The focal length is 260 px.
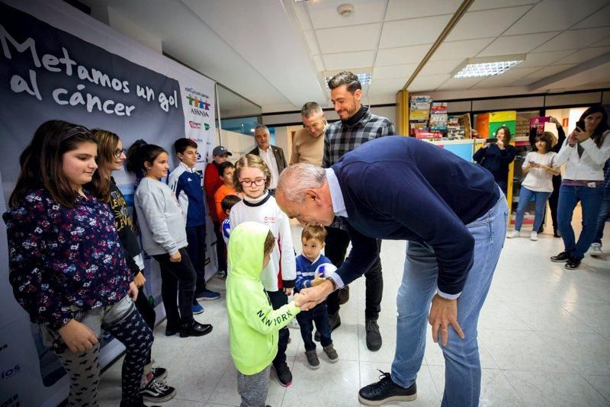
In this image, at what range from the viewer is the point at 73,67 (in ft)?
5.41

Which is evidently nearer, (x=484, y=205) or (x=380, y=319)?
(x=484, y=205)

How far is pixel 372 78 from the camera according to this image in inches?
201

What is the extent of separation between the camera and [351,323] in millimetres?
2158

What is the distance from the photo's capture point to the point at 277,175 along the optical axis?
14.3ft

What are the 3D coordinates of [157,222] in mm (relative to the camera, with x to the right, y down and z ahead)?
(-1057, 139, 1866)

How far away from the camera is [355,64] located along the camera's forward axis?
423cm

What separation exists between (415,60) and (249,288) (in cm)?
448

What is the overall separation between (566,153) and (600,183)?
573 mm

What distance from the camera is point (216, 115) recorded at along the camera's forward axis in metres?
3.87

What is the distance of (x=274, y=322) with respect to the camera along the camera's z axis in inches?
42.3

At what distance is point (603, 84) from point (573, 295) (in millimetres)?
6598

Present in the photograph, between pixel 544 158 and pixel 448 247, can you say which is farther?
pixel 544 158

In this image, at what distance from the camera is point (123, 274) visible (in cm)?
125

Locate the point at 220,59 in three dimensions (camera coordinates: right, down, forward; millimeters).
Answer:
(-1088, -1856, 3363)

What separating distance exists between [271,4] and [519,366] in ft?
10.3

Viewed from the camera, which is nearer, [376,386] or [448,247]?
[448,247]

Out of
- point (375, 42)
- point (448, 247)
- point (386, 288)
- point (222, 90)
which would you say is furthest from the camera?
point (222, 90)

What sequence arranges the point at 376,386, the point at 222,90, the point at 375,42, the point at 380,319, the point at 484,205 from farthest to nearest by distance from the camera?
the point at 222,90 → the point at 375,42 → the point at 380,319 → the point at 376,386 → the point at 484,205

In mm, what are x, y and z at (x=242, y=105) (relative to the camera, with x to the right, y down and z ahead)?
(-1300, -2025, 5383)

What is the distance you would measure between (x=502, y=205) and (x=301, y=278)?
1198mm

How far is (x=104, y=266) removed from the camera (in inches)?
45.0

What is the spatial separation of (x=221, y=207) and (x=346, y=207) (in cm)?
208
